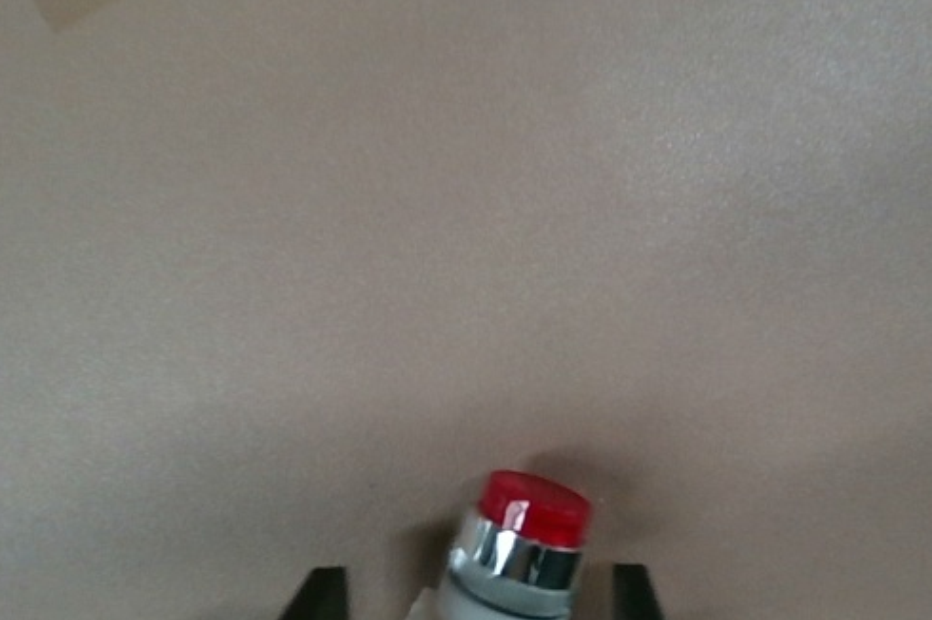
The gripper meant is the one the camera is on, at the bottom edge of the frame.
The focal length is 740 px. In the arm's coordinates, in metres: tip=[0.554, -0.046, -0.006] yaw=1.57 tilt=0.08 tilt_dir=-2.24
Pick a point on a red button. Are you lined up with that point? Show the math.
Red button: pixel (535, 506)
Where the gripper would land: (480, 602)
Error right in the picture ≈ 0.013 m
Error up in the picture ≈ 0.026 m
Picture right, in the arm's axes = (cos(yaw), sin(yaw)) = (cos(1.57), sin(1.57)) = (0.001, 1.000)
Picture up, in the arm's axes = (-sin(yaw), cos(yaw)) = (-1.000, 0.001)
Move = error right · picture right + error up · picture up = 0.013 · (0.001, 1.000) + 0.026 · (-1.000, 0.001) = (-0.026, 0.013) m
Target = tip + move = (0.554, -0.046) + (-0.026, 0.013) = (0.528, -0.033) m
Length of the move = √((-0.026)² + 0.013²) = 0.029 m
Lined up (within 0.02 m)? 0.029 ≥ 0.02, so no
